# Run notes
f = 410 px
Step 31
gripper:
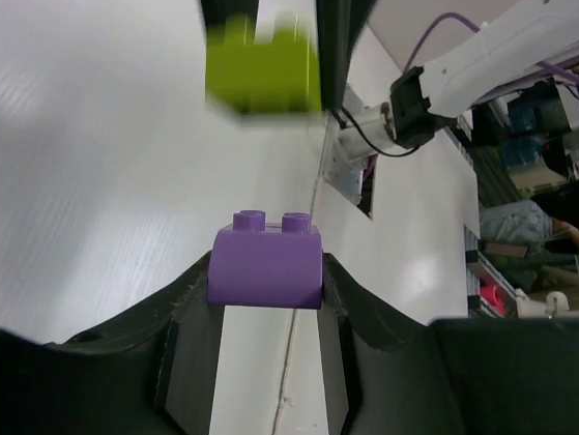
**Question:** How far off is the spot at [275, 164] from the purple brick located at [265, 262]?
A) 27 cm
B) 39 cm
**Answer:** B

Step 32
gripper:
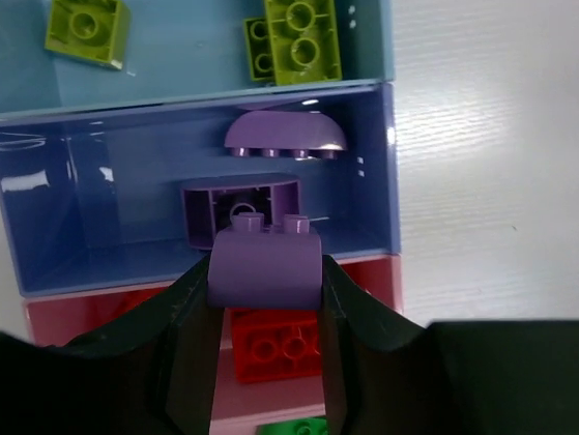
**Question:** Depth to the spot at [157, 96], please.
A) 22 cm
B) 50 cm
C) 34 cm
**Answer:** A

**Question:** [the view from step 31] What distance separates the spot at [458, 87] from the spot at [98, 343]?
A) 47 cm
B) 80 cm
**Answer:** A

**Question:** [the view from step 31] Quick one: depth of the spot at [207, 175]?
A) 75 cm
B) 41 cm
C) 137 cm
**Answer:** B

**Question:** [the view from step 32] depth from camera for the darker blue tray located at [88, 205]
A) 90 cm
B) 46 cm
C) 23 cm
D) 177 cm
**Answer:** C

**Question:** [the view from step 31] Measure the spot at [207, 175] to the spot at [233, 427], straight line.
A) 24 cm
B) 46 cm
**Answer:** A

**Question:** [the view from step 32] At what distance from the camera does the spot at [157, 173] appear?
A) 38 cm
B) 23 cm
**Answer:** B

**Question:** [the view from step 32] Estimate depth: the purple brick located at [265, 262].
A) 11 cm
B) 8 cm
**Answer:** A

